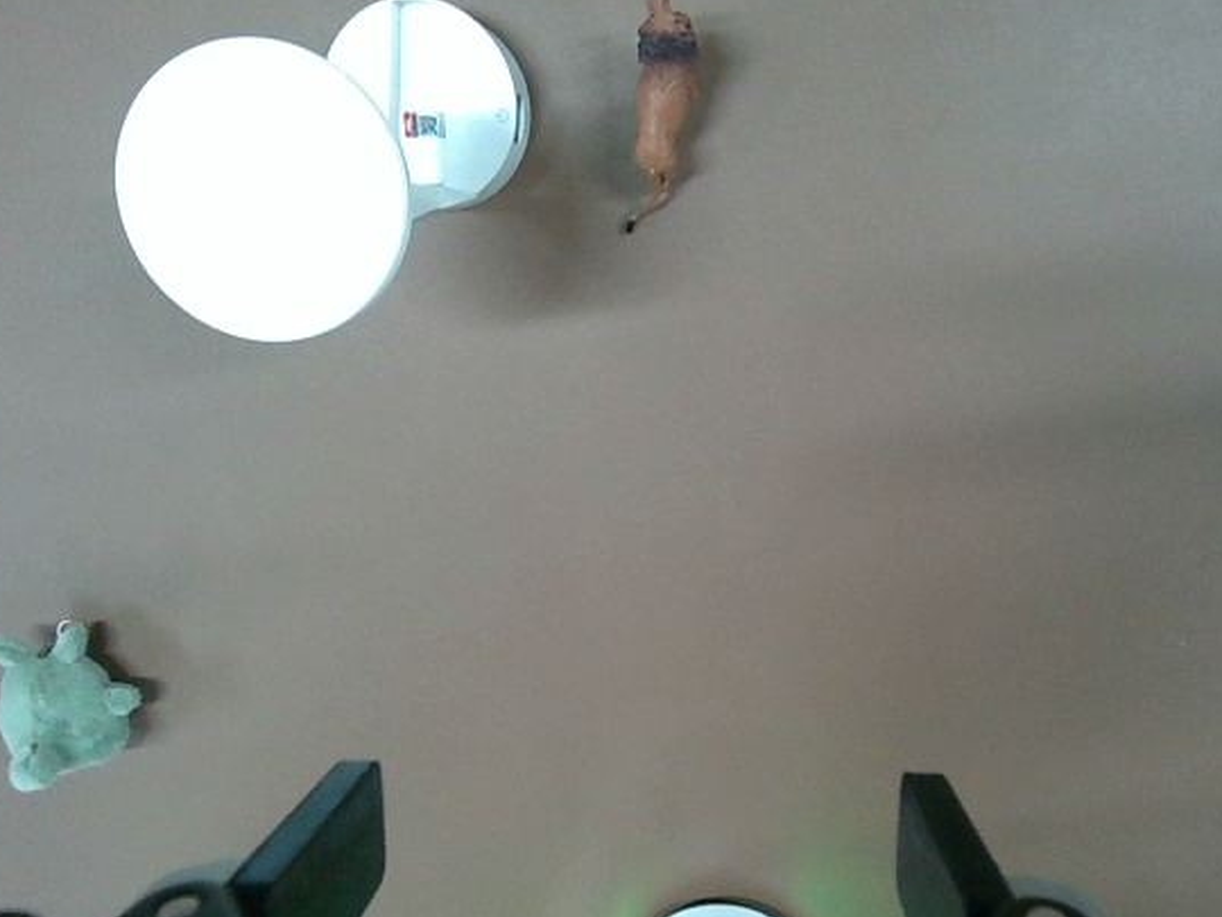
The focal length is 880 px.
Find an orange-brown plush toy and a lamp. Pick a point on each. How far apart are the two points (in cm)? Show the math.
Orange-brown plush toy: pixel (668, 91), depth ≈ 48.5 cm
Lamp: pixel (279, 166), depth ≈ 35.0 cm
Difference in the image plane ≈ 17.7 cm
Depth difference = 48.5 − 35.0 = 13.5 cm
Total distance = √(difference in the image plane² + depth difference²) = √(17.7² + 13.5²) = 22.3 cm
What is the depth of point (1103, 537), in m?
0.610
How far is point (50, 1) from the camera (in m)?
0.537
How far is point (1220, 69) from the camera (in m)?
0.519
